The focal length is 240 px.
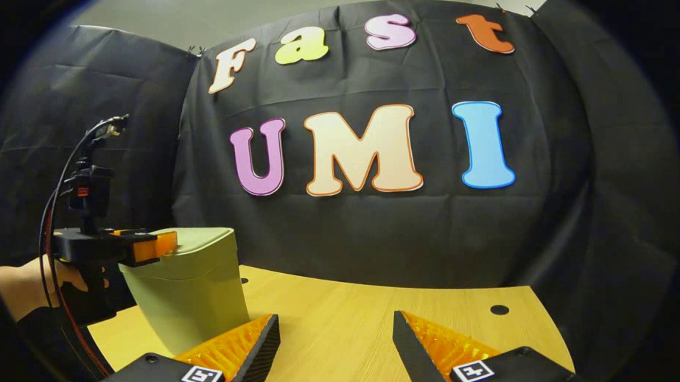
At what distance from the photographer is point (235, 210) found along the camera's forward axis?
0.881 m

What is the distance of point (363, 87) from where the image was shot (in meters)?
0.712

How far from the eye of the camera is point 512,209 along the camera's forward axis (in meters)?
0.546

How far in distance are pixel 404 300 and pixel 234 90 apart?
112.1 centimetres

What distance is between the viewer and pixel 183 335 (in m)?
0.262

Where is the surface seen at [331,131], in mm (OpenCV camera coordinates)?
(-26, -221, 742)

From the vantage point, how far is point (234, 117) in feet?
2.900

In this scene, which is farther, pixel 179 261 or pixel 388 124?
pixel 388 124

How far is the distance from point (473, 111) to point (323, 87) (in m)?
0.502

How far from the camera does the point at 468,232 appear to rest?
1.955 ft

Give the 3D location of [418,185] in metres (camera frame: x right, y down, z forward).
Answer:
(0.226, -0.022, 0.649)

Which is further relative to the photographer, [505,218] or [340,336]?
[505,218]

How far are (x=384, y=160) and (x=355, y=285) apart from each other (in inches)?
17.77

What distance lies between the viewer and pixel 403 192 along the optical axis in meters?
0.665

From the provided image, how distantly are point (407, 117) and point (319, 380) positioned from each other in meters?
0.772

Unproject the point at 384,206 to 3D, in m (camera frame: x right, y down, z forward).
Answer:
(0.133, 0.051, 0.683)

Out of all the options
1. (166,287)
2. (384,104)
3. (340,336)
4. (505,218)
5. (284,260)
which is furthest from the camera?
(284,260)

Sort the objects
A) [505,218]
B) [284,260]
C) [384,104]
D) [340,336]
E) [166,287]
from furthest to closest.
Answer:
[284,260] → [384,104] → [505,218] → [340,336] → [166,287]

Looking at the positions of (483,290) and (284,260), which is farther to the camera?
(284,260)

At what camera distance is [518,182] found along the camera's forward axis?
539 millimetres

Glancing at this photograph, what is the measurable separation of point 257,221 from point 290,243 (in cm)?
16.7

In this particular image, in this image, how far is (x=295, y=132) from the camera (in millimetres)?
788

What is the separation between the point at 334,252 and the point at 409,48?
2.780ft
